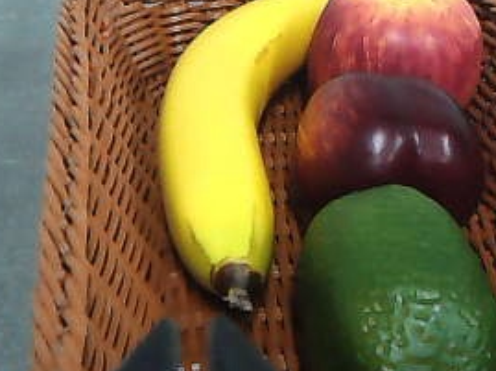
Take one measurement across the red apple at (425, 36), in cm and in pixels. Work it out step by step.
Real size ≈ 6.5 cm
Endpoints: (317, 24), (484, 43)
Size in the image = √((484 − 317)² + (43 − 24)²) = 168 px
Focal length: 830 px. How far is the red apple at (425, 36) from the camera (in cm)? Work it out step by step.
Depth = focal length × real size ÷ size in the image = 830 × 6.5 ÷ 168 = 32.1 cm
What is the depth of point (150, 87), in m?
0.386
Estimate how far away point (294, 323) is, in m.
0.271
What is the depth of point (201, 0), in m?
0.394
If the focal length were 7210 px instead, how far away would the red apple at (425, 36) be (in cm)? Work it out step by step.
Depth = focal length × real size ÷ size in the image = 7210 × 6.5 ÷ 168 = 279.0 cm
